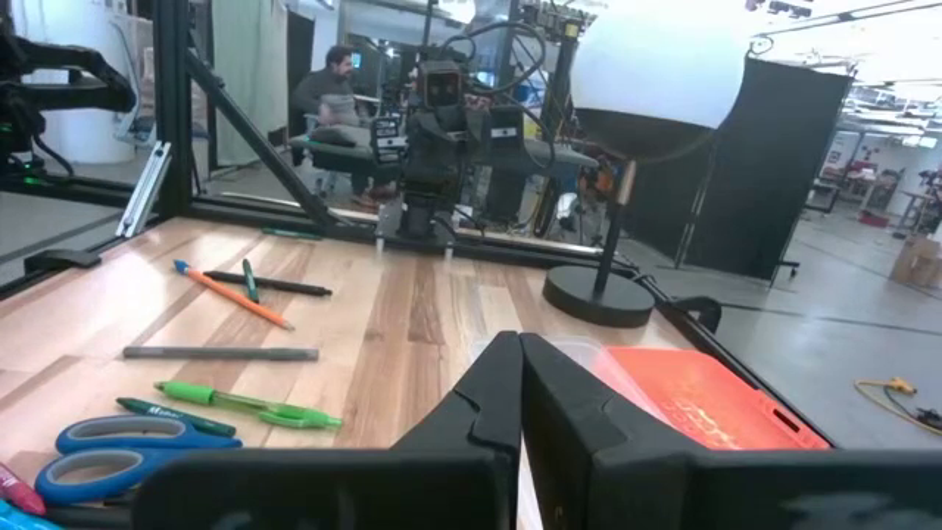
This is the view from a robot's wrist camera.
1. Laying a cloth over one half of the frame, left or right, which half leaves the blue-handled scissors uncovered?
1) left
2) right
2)
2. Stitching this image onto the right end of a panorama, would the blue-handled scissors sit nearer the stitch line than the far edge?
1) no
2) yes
2)
